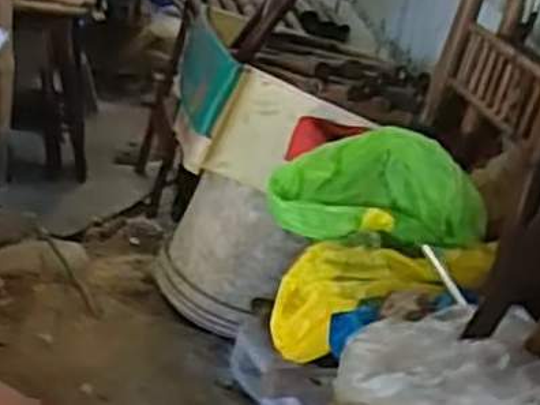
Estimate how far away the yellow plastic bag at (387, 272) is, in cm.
100.9
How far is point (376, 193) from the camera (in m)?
1.021
